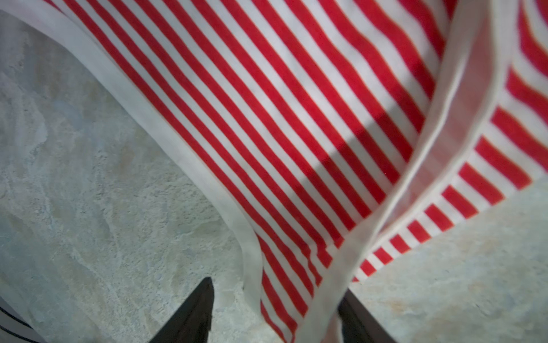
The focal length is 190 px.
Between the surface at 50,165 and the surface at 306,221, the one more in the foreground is the surface at 306,221.
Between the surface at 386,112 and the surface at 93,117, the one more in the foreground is the surface at 386,112.
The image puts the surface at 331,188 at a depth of 95 mm.
